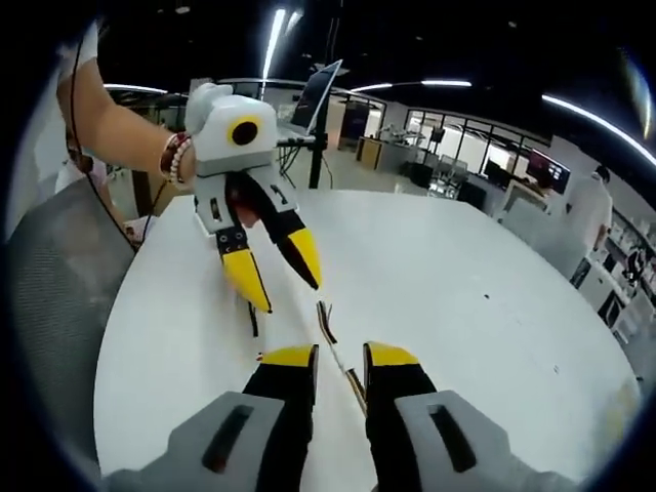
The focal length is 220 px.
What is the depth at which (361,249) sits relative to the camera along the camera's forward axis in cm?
38.1

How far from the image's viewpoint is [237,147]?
0.495 feet

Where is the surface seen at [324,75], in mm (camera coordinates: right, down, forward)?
(-36, -527, 501)

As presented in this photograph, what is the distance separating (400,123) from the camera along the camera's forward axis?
218.58 inches

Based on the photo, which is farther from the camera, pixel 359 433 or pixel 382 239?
pixel 382 239

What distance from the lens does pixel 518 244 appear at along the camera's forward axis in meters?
0.607

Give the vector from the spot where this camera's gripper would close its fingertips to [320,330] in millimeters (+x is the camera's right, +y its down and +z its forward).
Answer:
(-29, 35, 99)

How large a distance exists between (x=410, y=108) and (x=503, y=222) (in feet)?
21.064

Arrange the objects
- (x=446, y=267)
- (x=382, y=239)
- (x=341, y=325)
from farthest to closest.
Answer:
(x=382, y=239), (x=446, y=267), (x=341, y=325)

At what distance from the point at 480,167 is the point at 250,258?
591.6cm

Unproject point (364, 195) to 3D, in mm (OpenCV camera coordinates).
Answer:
(88, -165, 654)

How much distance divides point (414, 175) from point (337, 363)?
16.404ft

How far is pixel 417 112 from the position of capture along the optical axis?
5.326 meters

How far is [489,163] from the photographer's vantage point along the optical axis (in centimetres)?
362.1

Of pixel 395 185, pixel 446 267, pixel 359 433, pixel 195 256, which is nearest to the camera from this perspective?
pixel 359 433

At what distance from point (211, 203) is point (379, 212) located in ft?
1.480

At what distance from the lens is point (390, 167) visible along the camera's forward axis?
479.9cm

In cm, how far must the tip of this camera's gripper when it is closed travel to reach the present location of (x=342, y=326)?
11.4

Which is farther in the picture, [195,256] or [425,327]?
[195,256]

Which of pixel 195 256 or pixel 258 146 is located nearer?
pixel 258 146

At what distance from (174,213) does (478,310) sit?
0.629m

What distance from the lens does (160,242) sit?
29.3 centimetres

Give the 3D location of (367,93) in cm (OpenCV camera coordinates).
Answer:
(95.5, -472.8, 532.5)

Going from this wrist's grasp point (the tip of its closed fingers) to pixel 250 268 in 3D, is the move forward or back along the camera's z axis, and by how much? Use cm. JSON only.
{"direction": "forward", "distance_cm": 1.9}

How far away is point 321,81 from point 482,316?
71.5 centimetres

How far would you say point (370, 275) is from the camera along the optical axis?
1.063ft

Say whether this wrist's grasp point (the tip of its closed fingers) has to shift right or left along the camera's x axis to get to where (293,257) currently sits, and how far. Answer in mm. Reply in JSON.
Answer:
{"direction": "left", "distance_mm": 46}
